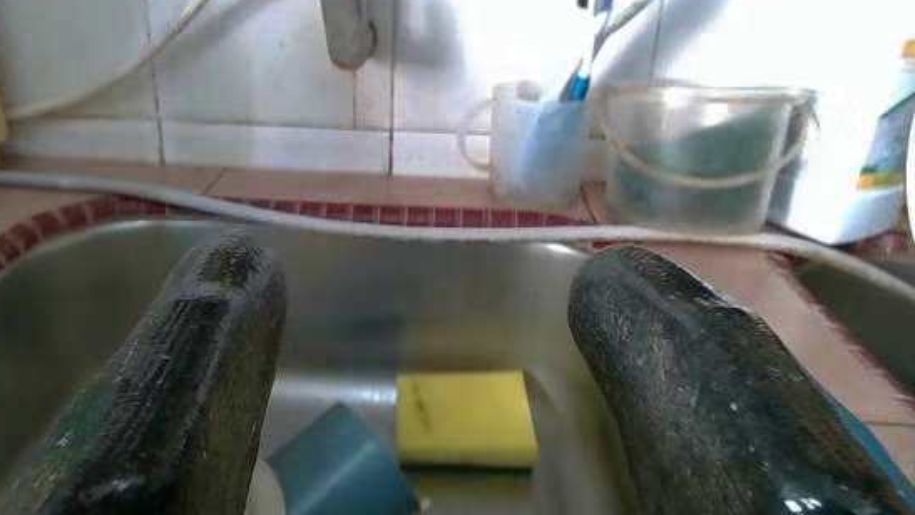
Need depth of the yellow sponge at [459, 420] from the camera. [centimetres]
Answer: 46.3 centimetres
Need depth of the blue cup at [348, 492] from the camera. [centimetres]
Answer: 36.8 centimetres
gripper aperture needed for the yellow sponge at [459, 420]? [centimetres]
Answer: 9.2 centimetres
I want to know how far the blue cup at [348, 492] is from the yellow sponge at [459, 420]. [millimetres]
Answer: 119 millimetres
